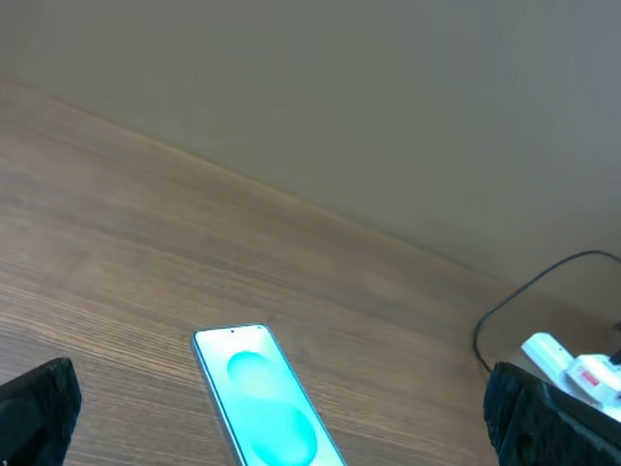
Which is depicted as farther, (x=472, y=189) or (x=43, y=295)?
(x=472, y=189)

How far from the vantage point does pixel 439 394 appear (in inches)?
15.89

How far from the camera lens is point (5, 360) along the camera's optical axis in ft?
0.790

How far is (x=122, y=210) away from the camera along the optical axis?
41.6 centimetres

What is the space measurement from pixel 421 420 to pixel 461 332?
18.8 centimetres

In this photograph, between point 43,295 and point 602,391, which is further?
point 602,391

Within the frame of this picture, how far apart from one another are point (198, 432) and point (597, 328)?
759 mm

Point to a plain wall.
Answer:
(393, 104)

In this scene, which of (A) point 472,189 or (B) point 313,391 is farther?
(A) point 472,189

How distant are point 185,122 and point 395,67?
292 mm

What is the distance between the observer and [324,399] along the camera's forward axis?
0.333 metres

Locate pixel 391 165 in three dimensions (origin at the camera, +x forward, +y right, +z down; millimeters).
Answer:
(625, 118, -100)

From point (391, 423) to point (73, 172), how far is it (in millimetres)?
396

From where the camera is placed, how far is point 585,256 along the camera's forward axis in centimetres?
73.6

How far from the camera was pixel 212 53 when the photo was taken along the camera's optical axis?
1.741 feet

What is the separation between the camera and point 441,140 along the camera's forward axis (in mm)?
612

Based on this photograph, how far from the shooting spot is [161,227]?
421 millimetres

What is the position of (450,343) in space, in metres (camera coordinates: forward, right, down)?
(0.490, 0.161, 0.127)
